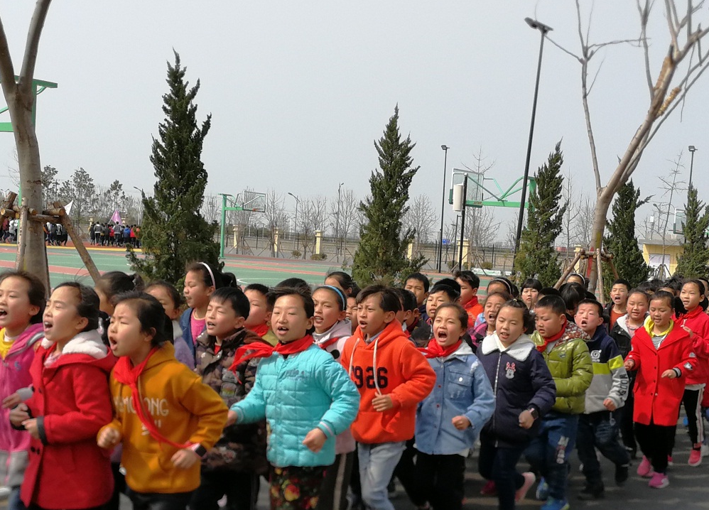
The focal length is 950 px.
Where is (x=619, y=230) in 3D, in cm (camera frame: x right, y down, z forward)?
(751, -69, 2745)

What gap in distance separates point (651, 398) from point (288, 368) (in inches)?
172

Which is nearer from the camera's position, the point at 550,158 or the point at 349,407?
the point at 349,407

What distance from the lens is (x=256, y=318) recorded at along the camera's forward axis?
18.9 feet

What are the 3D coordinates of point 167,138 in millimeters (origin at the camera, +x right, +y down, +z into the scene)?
(-2617, -1632, 13224)

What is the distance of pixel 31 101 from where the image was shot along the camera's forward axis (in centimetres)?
791

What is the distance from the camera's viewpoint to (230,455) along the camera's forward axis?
4971mm

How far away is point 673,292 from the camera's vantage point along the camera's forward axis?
9.46 m

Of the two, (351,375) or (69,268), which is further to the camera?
(69,268)

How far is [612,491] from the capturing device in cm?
777

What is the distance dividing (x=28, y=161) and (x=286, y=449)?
4.44 m

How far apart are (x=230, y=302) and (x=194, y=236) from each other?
814 cm

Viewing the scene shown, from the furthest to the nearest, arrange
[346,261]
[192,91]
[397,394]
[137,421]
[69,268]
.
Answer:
[346,261] > [69,268] > [192,91] > [397,394] > [137,421]

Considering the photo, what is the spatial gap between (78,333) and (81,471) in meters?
0.76

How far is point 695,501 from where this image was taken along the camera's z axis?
748cm

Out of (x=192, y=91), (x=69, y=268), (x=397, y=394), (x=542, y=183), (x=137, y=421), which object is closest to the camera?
(x=137, y=421)

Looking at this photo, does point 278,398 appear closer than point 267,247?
Yes

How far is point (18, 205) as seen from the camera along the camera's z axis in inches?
353

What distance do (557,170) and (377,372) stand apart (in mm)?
19413

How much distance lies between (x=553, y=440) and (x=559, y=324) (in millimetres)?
847

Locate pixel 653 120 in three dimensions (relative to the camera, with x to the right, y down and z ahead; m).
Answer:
(4.88, -2.20, 15.83)

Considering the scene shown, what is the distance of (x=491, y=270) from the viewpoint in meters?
48.9

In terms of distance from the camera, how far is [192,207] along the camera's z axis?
13.2m
